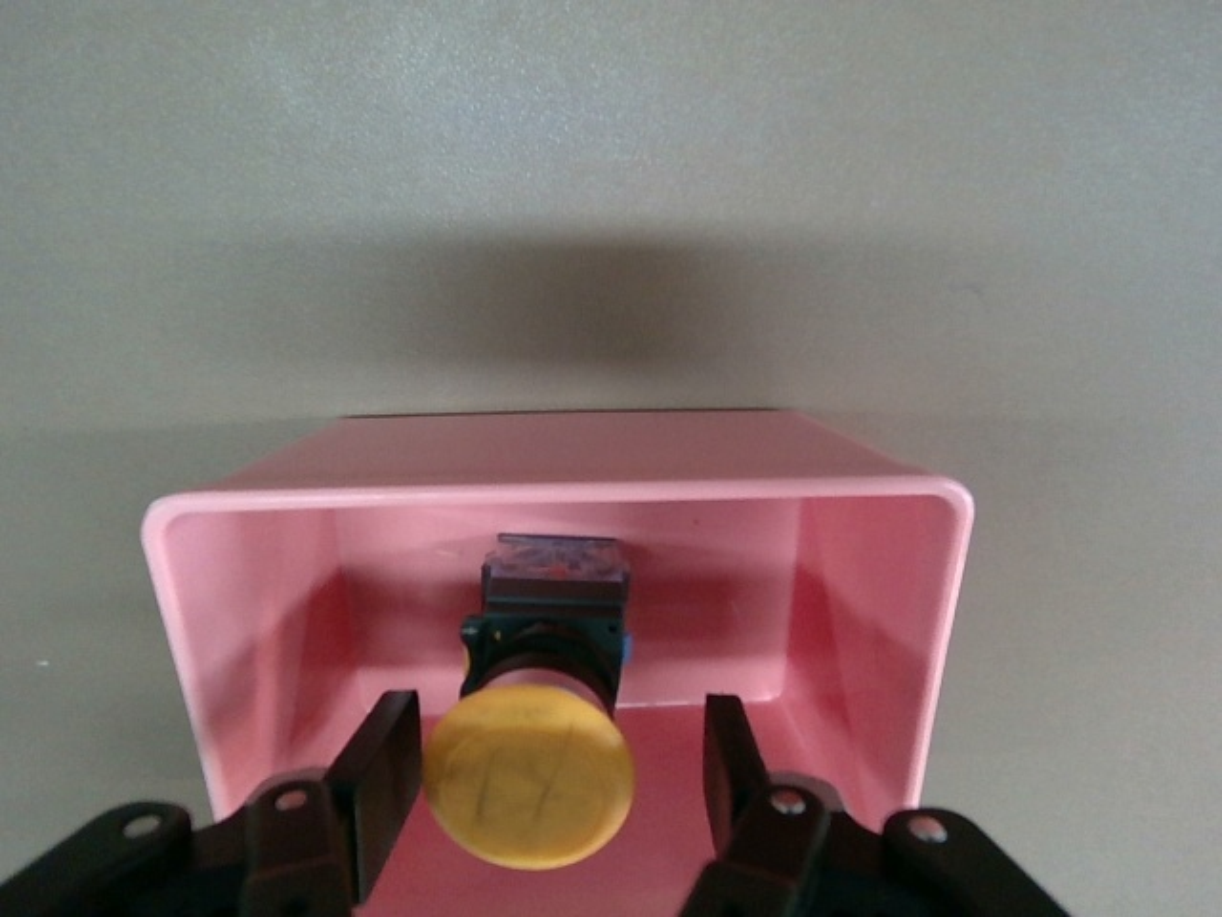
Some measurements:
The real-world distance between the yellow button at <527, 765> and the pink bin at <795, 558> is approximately 109 millimetres.
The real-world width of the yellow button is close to 37 millimetres.
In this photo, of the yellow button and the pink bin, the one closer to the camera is the yellow button.
